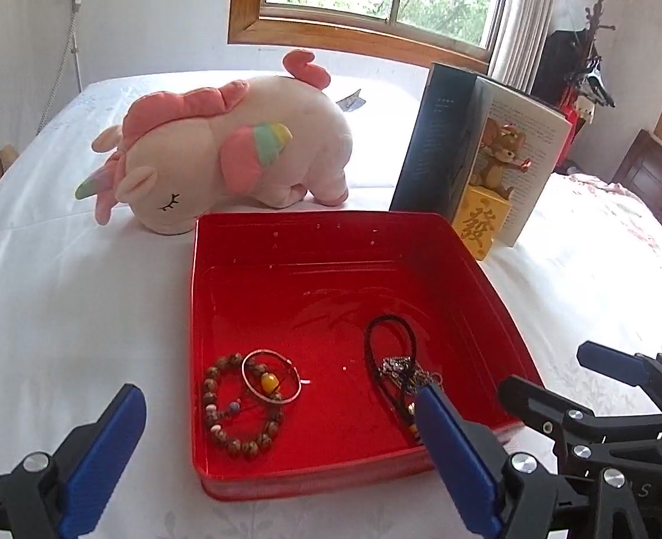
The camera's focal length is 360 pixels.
How far off is the red tray located at x=504, y=318 from whoever took this picture? Answer: Roughly 28.6 cm.
Tell me how far it is between point x=445, y=526 and point x=359, y=305. Answer: Roughly 21.6 cm.
Quick one: depth of point x=477, y=286? Answer: Roughly 32.1 cm.
Let me know the depth of point x=359, y=305. Answer: Roughly 35.2 cm.
